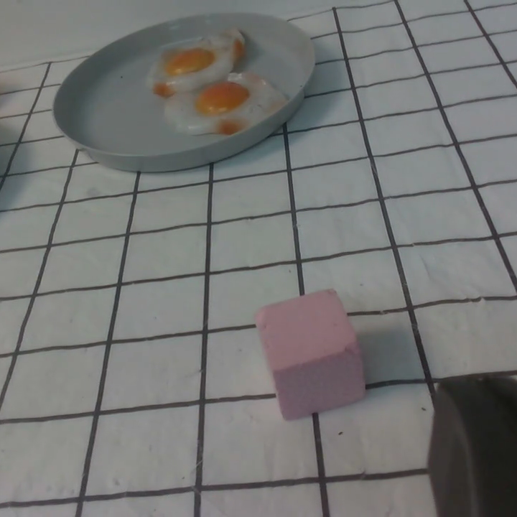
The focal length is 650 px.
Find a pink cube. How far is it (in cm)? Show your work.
Pixel: (312, 354)
Opposite edges: (297, 298), (328, 408)
Size in pixels = sqrt((328 - 297)^2 + (408 - 298)^2) = 114 px
Real size ≈ 4.7 cm
Distance = focal length * real size / size in pixels = 650 * 4.7 / 114 = 26.8 cm
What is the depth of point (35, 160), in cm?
45.7
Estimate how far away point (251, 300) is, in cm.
32.3
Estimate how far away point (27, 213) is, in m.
0.412
